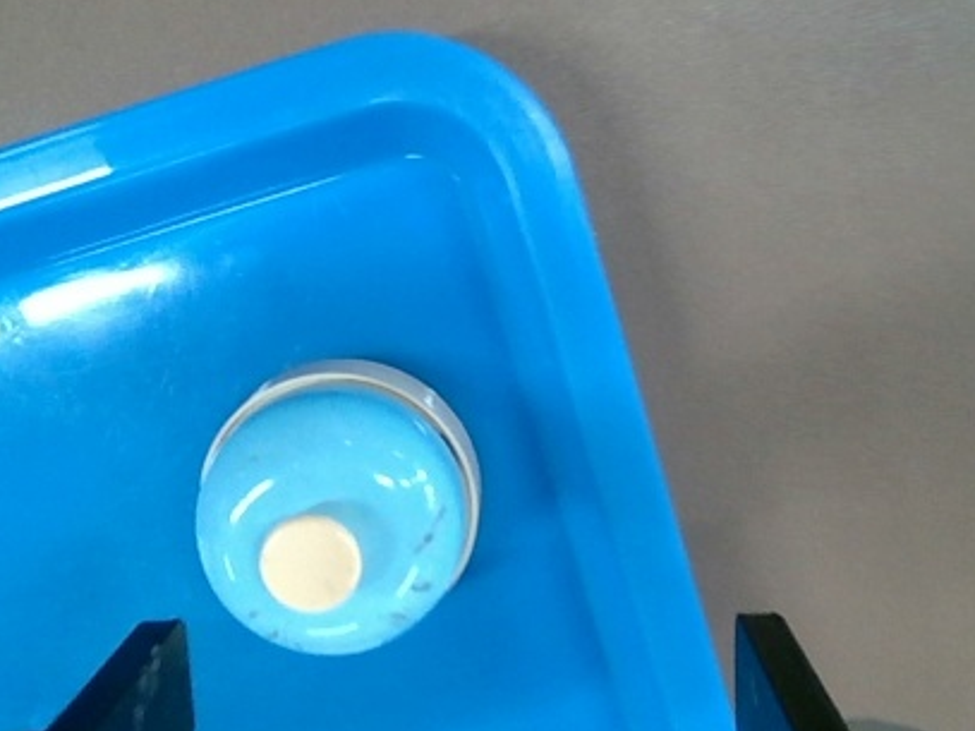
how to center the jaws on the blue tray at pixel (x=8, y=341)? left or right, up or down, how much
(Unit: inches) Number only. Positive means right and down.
-4, -2
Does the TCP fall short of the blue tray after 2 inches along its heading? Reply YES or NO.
YES
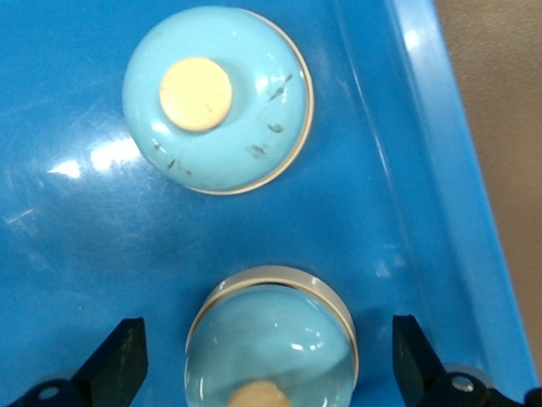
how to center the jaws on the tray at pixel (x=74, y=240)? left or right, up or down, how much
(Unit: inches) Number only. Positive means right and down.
-3, -1
